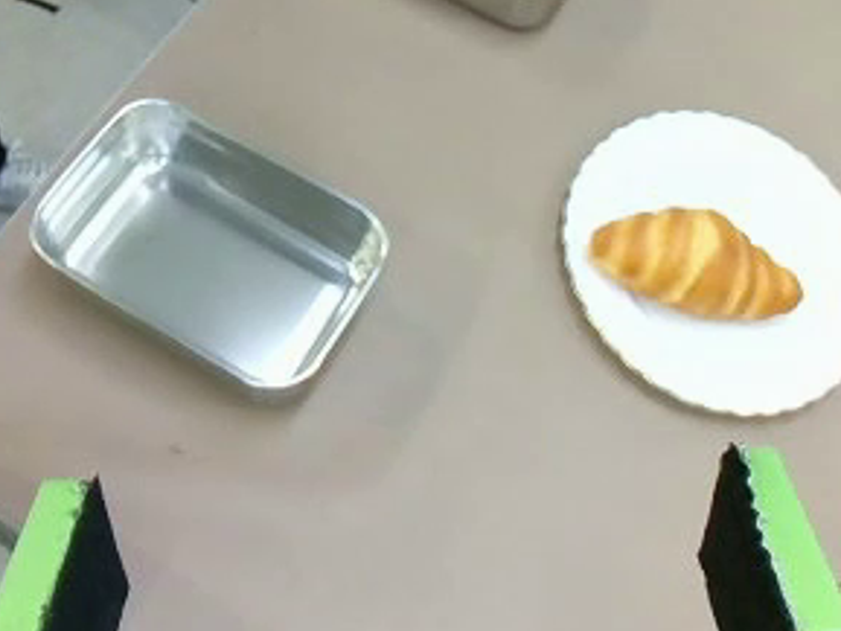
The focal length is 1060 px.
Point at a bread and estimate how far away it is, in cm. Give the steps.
Pixel: (685, 257)
Edge pixels: (696, 210), (696, 315)
Size in the image = 315 - 210 = 105 px
Actual size ≈ 6.6 cm
Depth = focal length * actual size / size in the image = 1060 * 6.6 / 105 = 66.6 cm
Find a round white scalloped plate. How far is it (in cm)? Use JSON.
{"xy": [728, 167], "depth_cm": 69.9}
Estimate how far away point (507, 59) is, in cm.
74.1
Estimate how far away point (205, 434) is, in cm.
58.5
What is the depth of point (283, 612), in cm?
53.8
